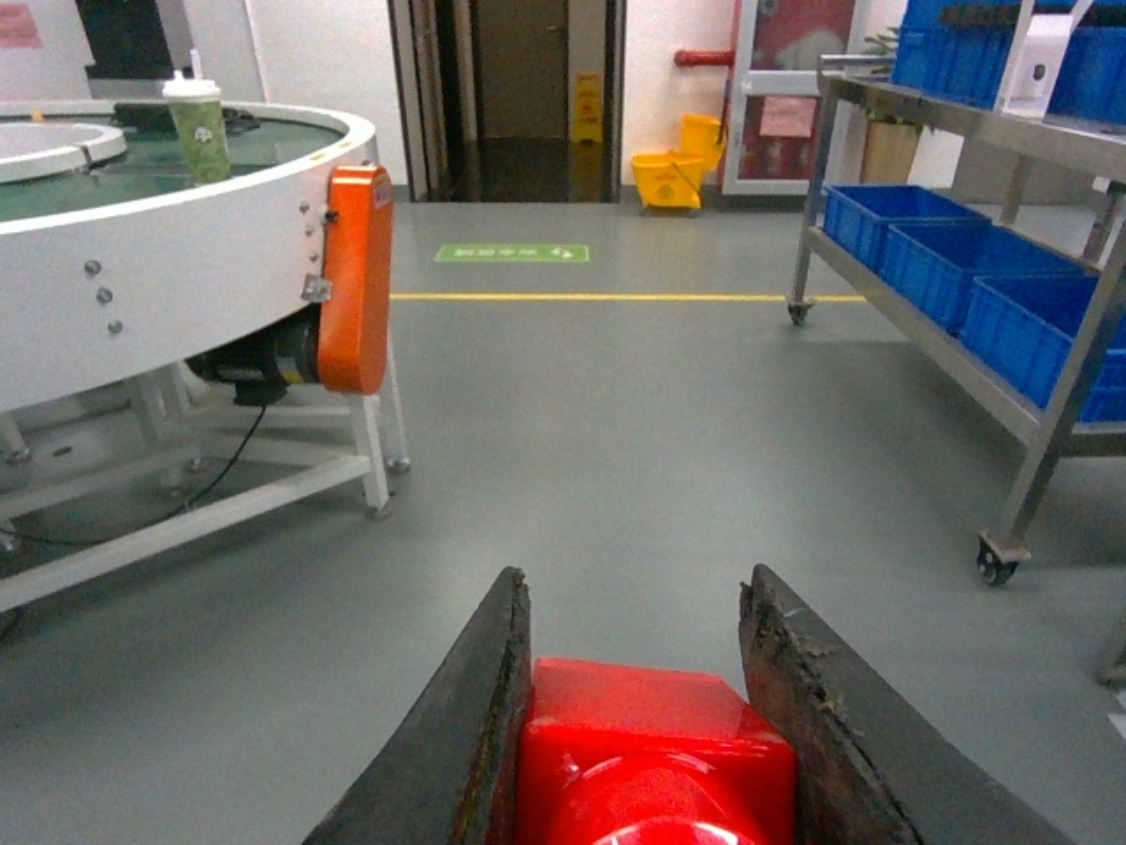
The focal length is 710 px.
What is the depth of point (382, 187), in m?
1.371
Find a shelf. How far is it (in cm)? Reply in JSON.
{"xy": [959, 368], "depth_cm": 164.7}
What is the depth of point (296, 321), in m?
1.357
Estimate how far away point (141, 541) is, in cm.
141.5
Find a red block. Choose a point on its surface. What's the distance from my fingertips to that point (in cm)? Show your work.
Where the fingertips would meet: pixel (636, 599), depth ≈ 10.1 cm
Red block: pixel (653, 764), depth ≈ 7.4 cm
Forward = object depth − fingertip depth = 7.4 − 10.1 = -2.7 cm
Right of the fingertips ≈ -0.1 cm
Down from the fingertips ≈ 1.1 cm
Straight-line distance = √(forward² + right² + down²) = √((-2.7)² + (-0.1)² + 1.1²) = 2.9 cm
